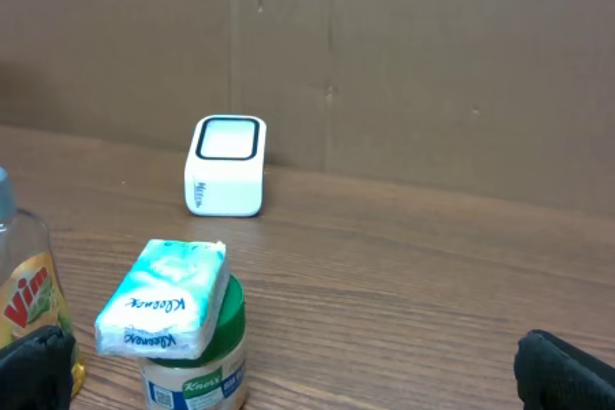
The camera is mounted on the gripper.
**Question:** Name the horizontal side of the bottle located at (0, 290), as seen in the picture, where the gripper is.
**Answer:** Right

**Question:** Direction check: does moving the bottle located at (0, 290) to the jar located at (194, 387) mean going left or right in the image?
**Answer:** Right

**Question:** In the photo, does the bottle located at (0, 290) lie right or left of the Kleenex pack located at (159, 317)?
**Answer:** Left

**Question:** Considering only the image's vertical axis, to reach the jar located at (194, 387), which way does the bottle located at (0, 290) need to move?
**Answer:** Down

**Question:** quick one: in the image, would the Kleenex pack located at (159, 317) go down or up to get to the jar located at (194, 387)?
**Answer:** Down

